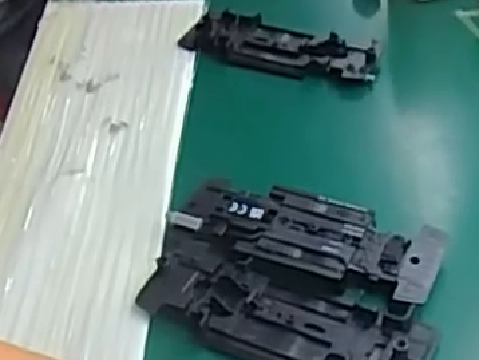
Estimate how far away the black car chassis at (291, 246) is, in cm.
41.0
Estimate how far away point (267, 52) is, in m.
0.547
